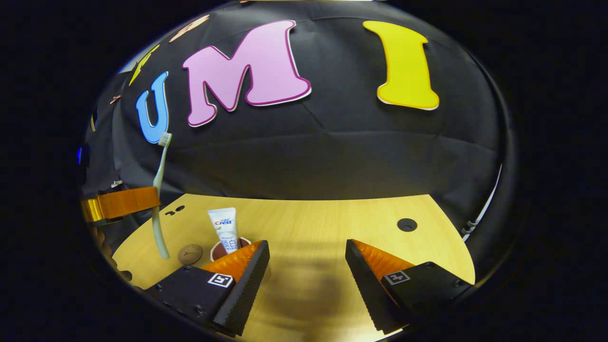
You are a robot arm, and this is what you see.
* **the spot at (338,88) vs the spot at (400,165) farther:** The spot at (400,165)
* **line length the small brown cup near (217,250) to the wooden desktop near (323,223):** 244 mm
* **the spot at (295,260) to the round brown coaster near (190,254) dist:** 282 mm
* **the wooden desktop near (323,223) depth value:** 347 mm
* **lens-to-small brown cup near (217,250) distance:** 196 mm
